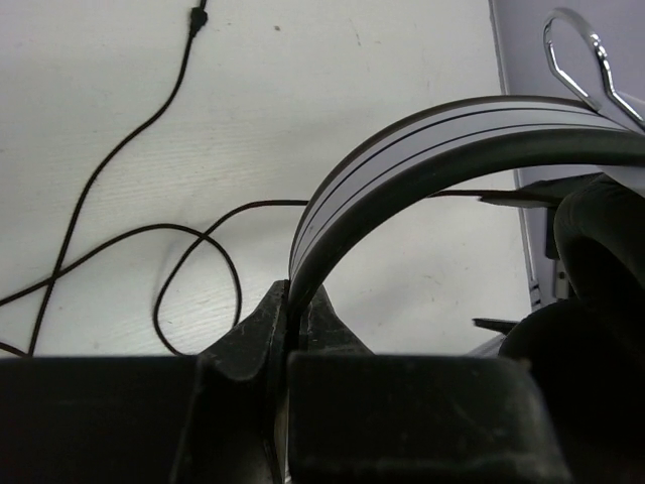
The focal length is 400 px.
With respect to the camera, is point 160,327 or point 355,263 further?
point 355,263

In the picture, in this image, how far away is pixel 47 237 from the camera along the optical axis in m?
0.335

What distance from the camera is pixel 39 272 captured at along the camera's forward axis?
0.333m

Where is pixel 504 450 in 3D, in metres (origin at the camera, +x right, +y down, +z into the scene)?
(0.015, 0.016, 0.030)

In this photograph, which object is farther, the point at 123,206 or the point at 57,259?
the point at 123,206

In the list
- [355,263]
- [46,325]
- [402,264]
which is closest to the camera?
[46,325]

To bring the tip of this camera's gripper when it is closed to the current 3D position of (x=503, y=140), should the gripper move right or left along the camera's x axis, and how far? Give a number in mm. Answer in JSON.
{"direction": "right", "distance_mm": 47}

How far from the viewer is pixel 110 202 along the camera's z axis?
1.178 ft

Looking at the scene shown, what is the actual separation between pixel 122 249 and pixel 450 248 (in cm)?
44.1

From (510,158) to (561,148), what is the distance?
0.011 metres

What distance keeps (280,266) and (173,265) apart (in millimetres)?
116

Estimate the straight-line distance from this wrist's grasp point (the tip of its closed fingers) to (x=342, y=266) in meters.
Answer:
0.343

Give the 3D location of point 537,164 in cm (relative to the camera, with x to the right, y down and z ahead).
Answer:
(5.0, -1.8, 8.8)

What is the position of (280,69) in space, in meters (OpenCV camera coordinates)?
(-0.038, -0.198, 0.441)

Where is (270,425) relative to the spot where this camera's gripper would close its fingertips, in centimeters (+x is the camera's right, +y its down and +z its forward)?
(-0.4, 2.0, -7.0)

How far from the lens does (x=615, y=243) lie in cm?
12.3

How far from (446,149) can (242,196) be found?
350 mm

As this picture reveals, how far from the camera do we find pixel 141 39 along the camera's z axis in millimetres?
367

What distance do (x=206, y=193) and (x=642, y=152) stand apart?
0.367 m

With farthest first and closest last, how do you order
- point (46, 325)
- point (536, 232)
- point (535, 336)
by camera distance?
1. point (536, 232)
2. point (46, 325)
3. point (535, 336)

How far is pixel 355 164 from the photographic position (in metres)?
0.115

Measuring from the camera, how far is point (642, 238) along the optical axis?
0.376 ft

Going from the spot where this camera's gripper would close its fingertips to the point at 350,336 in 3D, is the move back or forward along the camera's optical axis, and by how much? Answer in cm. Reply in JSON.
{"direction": "back", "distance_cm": 5.6}

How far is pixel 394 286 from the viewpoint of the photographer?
0.534 m

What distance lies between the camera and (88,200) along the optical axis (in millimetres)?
350

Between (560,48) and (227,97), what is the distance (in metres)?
0.538

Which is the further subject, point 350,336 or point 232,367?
point 350,336
